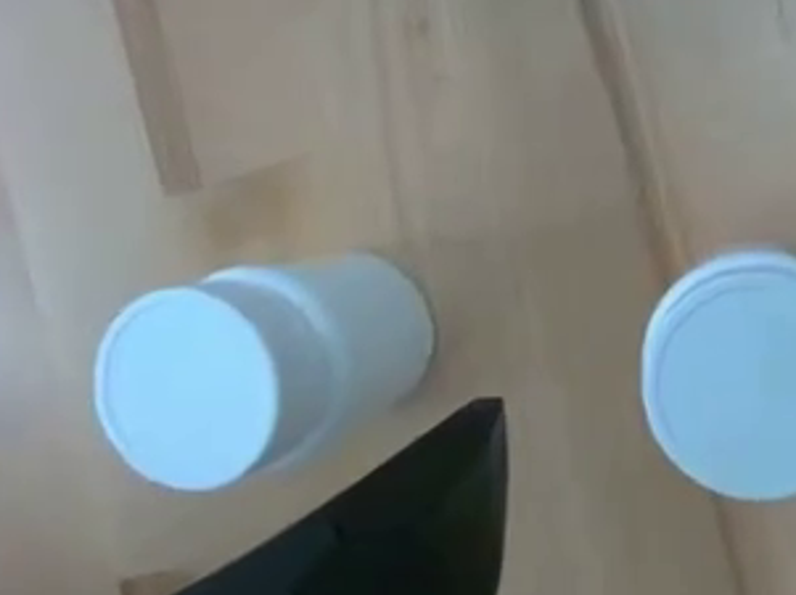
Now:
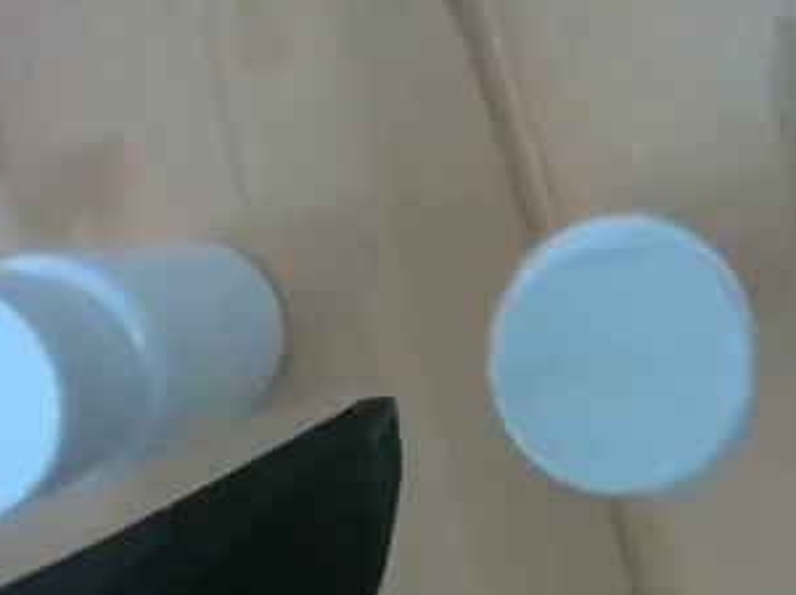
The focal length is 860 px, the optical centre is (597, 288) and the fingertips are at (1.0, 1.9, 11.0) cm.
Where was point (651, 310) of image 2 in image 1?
[785, 339]
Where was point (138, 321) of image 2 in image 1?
[327, 326]
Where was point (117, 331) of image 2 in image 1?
[314, 336]
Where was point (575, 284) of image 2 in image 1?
[719, 313]
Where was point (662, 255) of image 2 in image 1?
[790, 290]
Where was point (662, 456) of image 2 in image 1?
[788, 470]
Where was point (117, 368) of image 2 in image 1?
[314, 367]
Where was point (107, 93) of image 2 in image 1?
[286, 121]
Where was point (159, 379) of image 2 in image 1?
[341, 376]
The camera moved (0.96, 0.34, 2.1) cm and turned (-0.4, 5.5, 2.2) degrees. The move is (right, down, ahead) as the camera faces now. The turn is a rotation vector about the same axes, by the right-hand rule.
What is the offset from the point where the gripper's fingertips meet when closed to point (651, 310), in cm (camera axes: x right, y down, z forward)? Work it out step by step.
In image 1: (785, 339)
Lens distortion: small
Corrected for the turn = (785, 339) rotated by (0.4, -5.5, -2.2) degrees = (702, 327)
Disparity in x = 702 - 651 = 51 px
Pixels from centre = 702 - 597 = 105 px
Depth = (focal length * move right - pixels from centre * move ahead) / disparity = (860 * 0.96 - 105 * 2.1) / 51 = (825.6 - 220.5) / 51 = 605.1 / 51 = 11.9 cm
Right of the camera = (x - centre x) * depth / focal length = (651 - 597) * 11.9 / 860 = 0.7 cm
Down from the camera = (y - centre y) * depth / focal length = (310 - 288) * 11.9 / 860 = 0.3 cm
Offset = (right, down, depth) - fingertips = (0.7, 0.3, 11.9) - (1.0, 1.9, 11.0) = (-0.3, -1.6, 0.9) cm
If I closed now, would that point be between the fingertips? maybe
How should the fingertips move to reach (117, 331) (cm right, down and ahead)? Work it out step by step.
In image 1: (314, 336)
Lens distortion: small
Corrected for the turn = (314, 336) rotated by (0.4, -5.5, -2.2) degrees = (221, 345)
Disparity in x = 221 - 117 = 104 px
Pixels from centre = 221 - 597 = -376 px
Depth = (focal length * move right - pixels from centre * move ahead) / disparity = (860 * 0.96 - (-376) * 2.1) / 104 = (825.6 - (-789.6)) / 104 = 1615.2 / 104 = 15.5 cm
Right of the camera = (x - centre x) * depth / focal length = (117 - 597) * 15.5 / 860 = -8.7 cm
Down from the camera = (y - centre y) * depth / focal length = (331 - 288) * 15.5 / 860 = 0.8 cm
Offset = (right, down, depth) - fingertips = (-8.7, 0.8, 15.5) - (1.0, 1.9, 11.0) = (-9.7, -1.1, 4.5) cm
If I closed now, would that point be between the fingertips? no
